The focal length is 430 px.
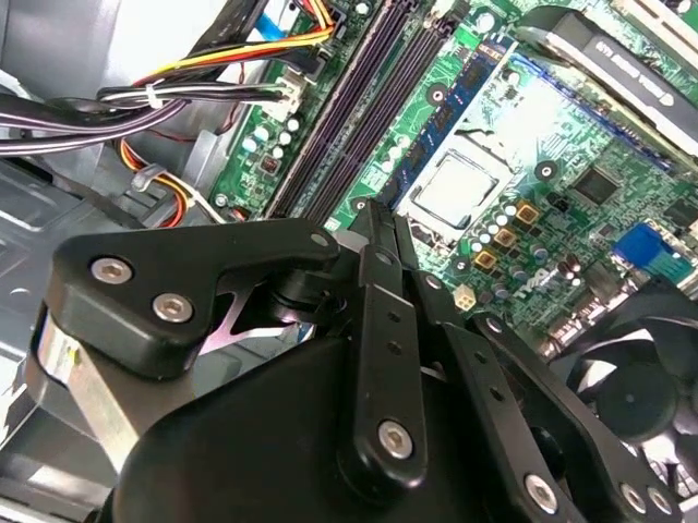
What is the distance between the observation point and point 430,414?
83 mm

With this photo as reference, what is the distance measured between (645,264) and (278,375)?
238 millimetres

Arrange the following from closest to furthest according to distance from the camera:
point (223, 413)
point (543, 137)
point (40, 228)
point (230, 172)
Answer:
point (223, 413)
point (40, 228)
point (543, 137)
point (230, 172)

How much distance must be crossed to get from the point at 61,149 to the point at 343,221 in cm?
14.8

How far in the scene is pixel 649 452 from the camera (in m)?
0.183

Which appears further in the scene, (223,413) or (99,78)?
(99,78)

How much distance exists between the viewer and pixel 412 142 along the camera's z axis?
238 millimetres

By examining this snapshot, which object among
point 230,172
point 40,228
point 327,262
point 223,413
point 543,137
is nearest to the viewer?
point 223,413

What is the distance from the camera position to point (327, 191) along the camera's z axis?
251mm

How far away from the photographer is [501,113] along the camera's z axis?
0.227m

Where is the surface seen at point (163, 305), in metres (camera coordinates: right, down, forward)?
(-0.032, 0.008, 0.074)

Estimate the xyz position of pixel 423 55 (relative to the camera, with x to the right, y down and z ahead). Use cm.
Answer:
(3.7, -10.0, 21.1)

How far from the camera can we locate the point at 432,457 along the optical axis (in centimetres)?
7.4

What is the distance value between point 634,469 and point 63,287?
4.51 inches

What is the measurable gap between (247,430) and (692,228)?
0.852ft

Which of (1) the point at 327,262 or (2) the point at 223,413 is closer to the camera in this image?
(2) the point at 223,413

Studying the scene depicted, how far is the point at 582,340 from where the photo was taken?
236 mm

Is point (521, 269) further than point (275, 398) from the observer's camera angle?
Yes

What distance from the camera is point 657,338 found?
0.656 feet

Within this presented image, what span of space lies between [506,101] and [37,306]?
9.03 inches

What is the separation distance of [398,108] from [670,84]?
0.384 ft

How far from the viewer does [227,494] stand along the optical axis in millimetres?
54

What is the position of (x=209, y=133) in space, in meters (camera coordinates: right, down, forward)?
(-0.080, -0.072, 0.249)
